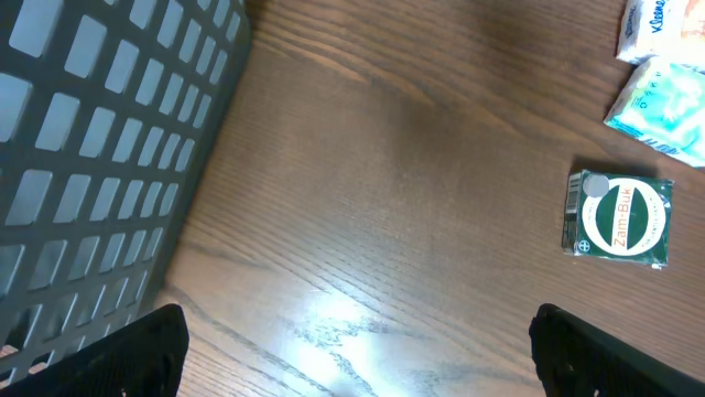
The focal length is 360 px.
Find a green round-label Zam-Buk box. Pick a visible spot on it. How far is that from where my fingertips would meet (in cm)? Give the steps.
Where the fingertips would meet: pixel (351, 326), depth: about 9.5 cm
Green round-label Zam-Buk box: pixel (618, 204), depth: about 25.6 cm
Forward = object depth - fingertip depth = 25.6 - 9.5 = 16.1 cm
Right of the fingertips: about 19.2 cm
Down from the fingertips: about -3.0 cm
Distance = sqrt(forward^2 + right^2 + down^2) = sqrt(16.1^2 + 19.2^2 + (-3.0)^2) = 25.2 cm
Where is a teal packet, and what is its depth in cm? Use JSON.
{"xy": [657, 111], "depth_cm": 25.3}
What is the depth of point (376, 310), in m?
0.299
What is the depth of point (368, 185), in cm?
30.5
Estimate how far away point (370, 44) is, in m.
0.311
